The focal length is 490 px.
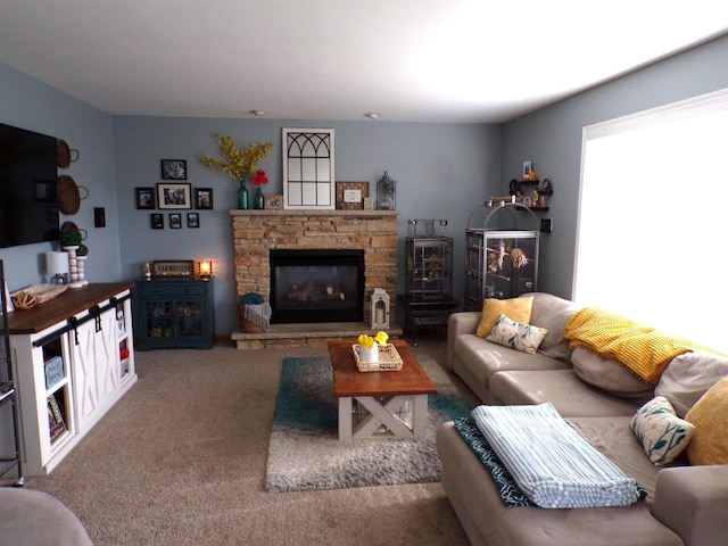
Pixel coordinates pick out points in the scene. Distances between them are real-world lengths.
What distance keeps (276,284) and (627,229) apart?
3.54 m

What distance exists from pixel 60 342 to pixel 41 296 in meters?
0.46

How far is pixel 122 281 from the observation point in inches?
212

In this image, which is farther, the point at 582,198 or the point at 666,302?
the point at 582,198

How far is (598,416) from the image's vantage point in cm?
272

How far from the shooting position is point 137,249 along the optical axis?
17.6 ft

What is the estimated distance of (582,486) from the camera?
1.85m

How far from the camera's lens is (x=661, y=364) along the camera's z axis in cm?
270

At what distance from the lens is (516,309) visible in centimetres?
412

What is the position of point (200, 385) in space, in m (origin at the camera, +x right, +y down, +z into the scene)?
(-1.40, 0.96, 4.21)

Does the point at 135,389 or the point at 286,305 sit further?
the point at 286,305

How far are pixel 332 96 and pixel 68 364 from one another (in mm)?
2831

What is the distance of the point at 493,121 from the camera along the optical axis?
18.1 ft

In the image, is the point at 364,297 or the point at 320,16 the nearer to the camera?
the point at 320,16

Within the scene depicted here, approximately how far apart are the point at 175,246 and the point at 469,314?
325 centimetres

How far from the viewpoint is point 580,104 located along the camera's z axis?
4.05m

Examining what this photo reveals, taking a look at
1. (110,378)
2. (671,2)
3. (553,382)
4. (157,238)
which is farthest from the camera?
(157,238)

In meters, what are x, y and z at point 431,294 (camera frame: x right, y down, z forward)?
(0.75, 0.23, 5.48)

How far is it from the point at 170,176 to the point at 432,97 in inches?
115

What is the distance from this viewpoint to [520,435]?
7.32ft

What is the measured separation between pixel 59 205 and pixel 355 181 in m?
2.87

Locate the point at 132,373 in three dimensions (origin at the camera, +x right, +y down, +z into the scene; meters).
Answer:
(-1.99, 0.87, 4.24)

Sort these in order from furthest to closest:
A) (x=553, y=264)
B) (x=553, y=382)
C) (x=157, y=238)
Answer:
(x=157, y=238) > (x=553, y=264) > (x=553, y=382)
